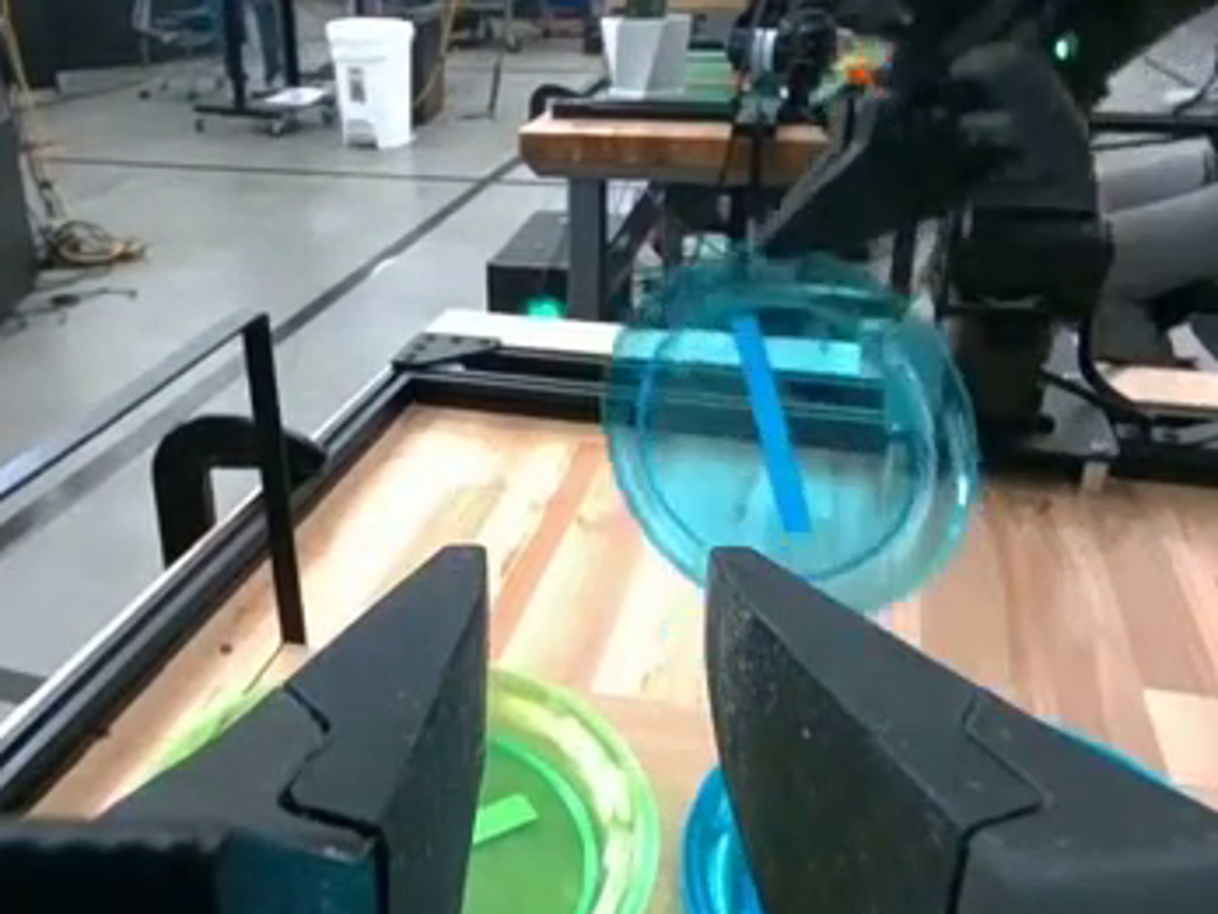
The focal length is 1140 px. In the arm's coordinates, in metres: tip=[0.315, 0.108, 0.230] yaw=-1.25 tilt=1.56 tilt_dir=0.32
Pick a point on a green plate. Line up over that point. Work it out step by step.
Green plate: at (565, 845)
Where the gripper would land: below the picture
Error right in the picture ~ 0.000 m
Error up in the picture ~ 0.178 m
Picture right, in the arm's axes = (cos(yaw), sin(yaw)) = (cos(-1.25), sin(-1.25)) = (0.315, -0.949)
Picture up, in the arm's axes = (-sin(yaw), cos(yaw)) = (0.949, 0.315)
Move = error right * picture right + error up * picture up = 0.000 * (0.315, -0.949) + 0.178 * (0.949, 0.315) = (0.169, 0.056) m
New position = tip + move = (0.315, 0.108) + (0.169, 0.056) = (0.484, 0.164) m
Distance to move = sqrt(0.169**2 + 0.056**2) = 0.178 m
Lined up before moving (within 0.02 m)? 0.178 >= 0.02, so no
